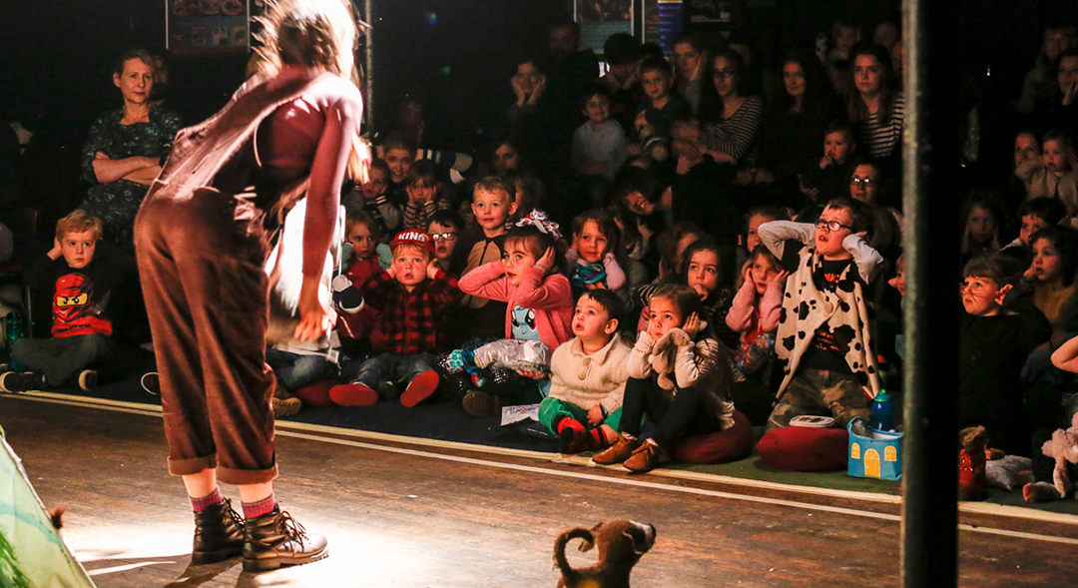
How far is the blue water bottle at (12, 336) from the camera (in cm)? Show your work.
Opposite edges: (15, 311), (15, 371)
Actual size ≈ 37.2 cm
Size in the image = 371 - 311 = 60 px
Focal length ≈ 1280 px
Distance from the camera = focal length · actual size / size in the image = 1280 · 37.2 / 60 = 793.6 cm
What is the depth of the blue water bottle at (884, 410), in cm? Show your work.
Opposite edges: (883, 389), (883, 430)
Actual size ≈ 16.1 cm
Size in the image = 430 - 389 = 41 px
Distance from the camera = focal length · actual size / size in the image = 1280 · 16.1 / 41 = 502.6 cm
